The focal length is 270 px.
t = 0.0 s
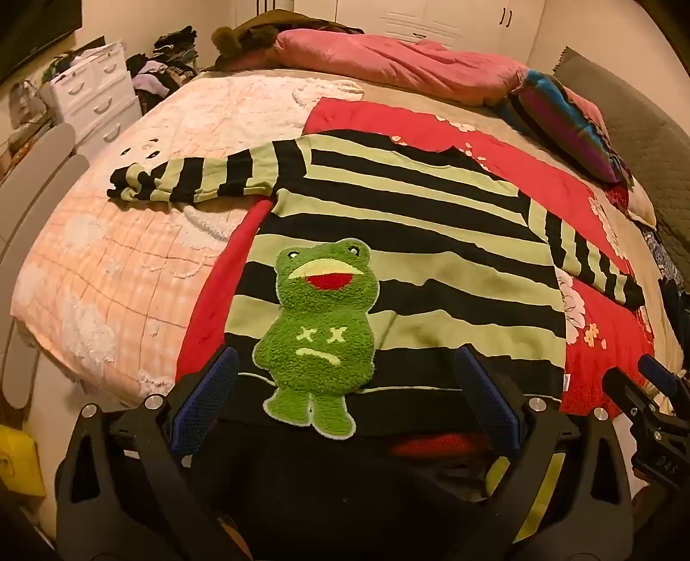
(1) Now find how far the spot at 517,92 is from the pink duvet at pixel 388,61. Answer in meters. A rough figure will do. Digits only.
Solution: 0.47
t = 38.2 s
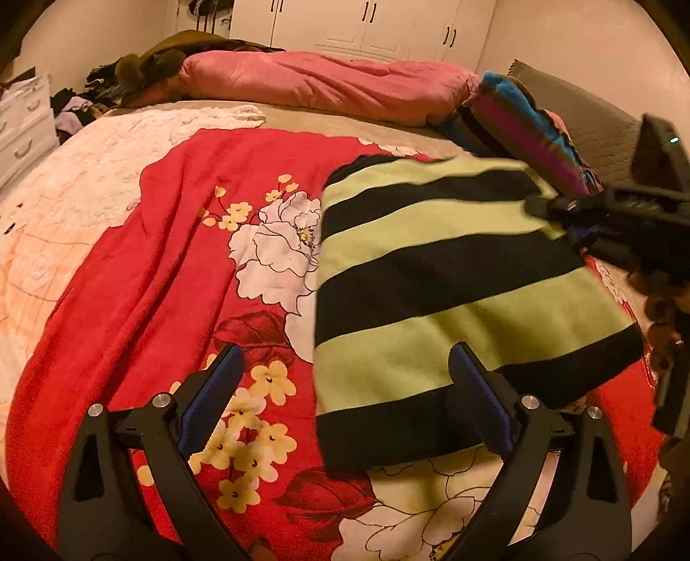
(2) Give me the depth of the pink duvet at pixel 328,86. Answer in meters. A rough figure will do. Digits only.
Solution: 0.57
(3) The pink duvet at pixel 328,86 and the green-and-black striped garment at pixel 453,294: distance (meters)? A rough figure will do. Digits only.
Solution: 0.68
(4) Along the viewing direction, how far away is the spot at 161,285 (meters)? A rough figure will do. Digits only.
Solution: 0.17
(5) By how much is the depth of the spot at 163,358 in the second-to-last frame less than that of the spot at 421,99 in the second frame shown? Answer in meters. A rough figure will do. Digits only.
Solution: 0.36
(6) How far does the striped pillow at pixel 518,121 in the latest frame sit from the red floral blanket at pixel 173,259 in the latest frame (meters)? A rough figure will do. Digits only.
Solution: 0.77
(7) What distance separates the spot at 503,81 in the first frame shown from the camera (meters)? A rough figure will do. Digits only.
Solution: 0.63
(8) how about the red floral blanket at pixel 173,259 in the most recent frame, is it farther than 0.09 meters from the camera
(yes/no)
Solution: yes
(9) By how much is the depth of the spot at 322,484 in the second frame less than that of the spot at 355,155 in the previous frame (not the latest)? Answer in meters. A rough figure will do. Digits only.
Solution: 0.31
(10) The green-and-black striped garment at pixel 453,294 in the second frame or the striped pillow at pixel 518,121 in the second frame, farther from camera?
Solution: striped pillow
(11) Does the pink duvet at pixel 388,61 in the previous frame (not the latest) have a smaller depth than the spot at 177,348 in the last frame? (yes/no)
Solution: no
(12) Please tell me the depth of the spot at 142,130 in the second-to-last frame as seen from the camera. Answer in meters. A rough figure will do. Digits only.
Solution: 0.49
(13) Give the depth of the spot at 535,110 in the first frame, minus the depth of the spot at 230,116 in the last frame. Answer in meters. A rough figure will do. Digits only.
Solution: 0.09
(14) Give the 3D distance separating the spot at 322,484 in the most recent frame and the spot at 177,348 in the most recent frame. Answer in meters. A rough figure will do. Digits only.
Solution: 0.13
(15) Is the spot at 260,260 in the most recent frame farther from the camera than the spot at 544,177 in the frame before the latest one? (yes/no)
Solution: no
